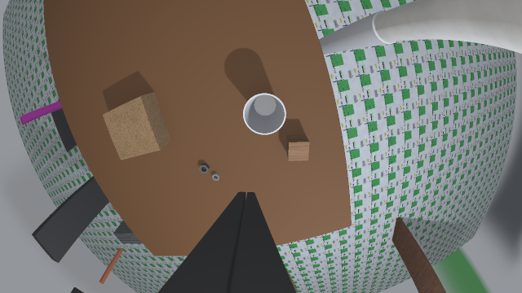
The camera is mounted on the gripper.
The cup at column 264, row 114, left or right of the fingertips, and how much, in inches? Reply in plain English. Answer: Laterally, the cup at column 264, row 114 lies away from the gripper tips by 0.4 in to the right.
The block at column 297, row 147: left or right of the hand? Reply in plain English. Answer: The side of the gripper that the block at column 297, row 147 is on is the right.
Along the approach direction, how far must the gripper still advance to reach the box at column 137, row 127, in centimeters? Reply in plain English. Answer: The gripper's remaining advance to be level with the box at column 137, row 127 is 30.5 cm.
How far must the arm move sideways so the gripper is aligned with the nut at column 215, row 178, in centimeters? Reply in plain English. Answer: The sideways correction needed to align the end effector with the nut at column 215, row 178 is 12.9 cm to the left.
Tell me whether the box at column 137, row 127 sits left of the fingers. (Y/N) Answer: Y
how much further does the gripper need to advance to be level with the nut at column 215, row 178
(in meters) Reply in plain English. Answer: Measured along the approach axis, the fingertips are short of the nut at column 215, row 178 by 0.373 m.
